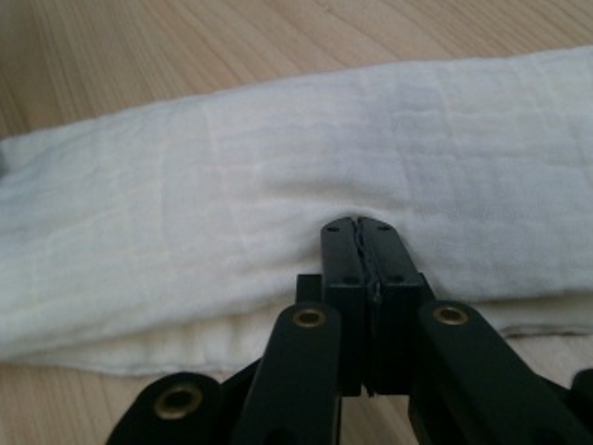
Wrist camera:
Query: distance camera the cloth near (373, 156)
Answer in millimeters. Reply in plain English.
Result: It's roughly 96 mm from the lens.
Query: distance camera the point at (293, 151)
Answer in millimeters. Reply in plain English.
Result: It's roughly 102 mm from the lens.
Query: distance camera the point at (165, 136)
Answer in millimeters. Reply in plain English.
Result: It's roughly 107 mm from the lens.
